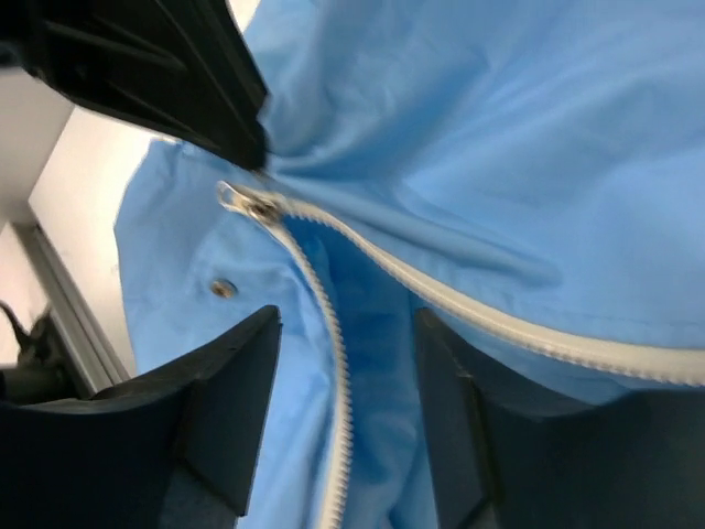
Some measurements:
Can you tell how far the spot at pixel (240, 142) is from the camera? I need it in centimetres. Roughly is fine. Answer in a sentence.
The spot at pixel (240, 142) sits 14 cm from the camera.
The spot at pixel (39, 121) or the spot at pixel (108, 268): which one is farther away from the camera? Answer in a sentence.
Of the spot at pixel (39, 121) and the spot at pixel (108, 268), the more remote from the camera is the spot at pixel (39, 121).
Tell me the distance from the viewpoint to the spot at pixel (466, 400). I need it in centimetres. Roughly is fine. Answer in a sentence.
The depth at the spot at pixel (466, 400) is 8 cm.
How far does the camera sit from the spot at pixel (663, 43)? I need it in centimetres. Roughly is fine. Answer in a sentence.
The distance from the camera to the spot at pixel (663, 43) is 13 cm.
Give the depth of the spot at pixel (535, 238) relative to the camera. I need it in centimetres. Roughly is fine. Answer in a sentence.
The camera sees the spot at pixel (535, 238) at a depth of 14 cm.
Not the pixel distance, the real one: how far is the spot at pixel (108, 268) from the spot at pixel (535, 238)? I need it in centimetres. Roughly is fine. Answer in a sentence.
From the spot at pixel (108, 268) to the spot at pixel (535, 238) it is 49 cm.
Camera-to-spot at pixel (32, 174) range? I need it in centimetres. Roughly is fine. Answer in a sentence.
The spot at pixel (32, 174) appears at a camera distance of 60 cm.
